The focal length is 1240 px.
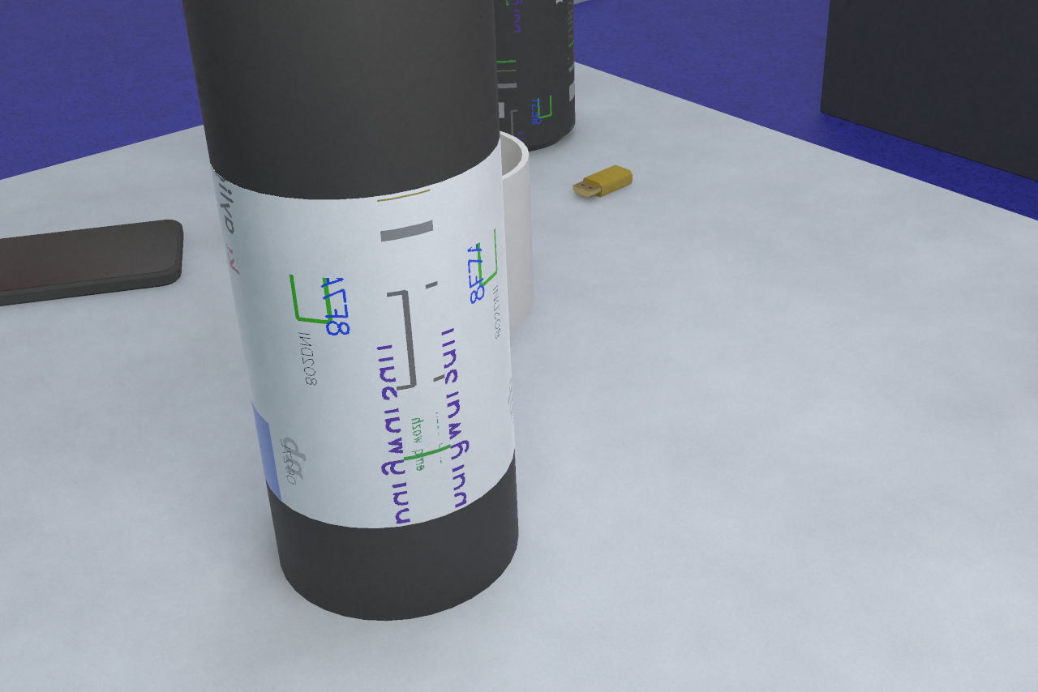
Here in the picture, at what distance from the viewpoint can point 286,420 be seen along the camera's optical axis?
38.9 centimetres

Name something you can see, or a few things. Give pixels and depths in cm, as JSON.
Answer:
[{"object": "plug", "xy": [604, 181], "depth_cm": 71.2}]

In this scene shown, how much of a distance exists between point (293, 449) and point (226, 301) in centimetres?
24.6

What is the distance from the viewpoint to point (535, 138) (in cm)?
76.9

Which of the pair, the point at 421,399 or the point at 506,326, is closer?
the point at 421,399

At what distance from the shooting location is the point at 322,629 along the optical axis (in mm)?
419

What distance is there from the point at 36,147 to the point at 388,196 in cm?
256.3

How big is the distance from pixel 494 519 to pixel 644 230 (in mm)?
290

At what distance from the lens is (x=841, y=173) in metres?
0.731

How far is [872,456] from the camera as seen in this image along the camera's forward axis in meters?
0.491

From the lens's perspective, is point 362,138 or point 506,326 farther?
point 506,326

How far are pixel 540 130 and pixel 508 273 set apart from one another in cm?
22.1

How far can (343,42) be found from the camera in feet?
1.050

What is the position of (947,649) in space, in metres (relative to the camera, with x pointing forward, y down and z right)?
(0.400, 0.098, 0.138)

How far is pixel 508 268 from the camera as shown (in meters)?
0.571

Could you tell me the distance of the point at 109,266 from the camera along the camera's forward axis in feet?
2.110

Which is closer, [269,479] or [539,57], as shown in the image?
[269,479]

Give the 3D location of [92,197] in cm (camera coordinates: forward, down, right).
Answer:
(74.2, -8.9, -25.4)
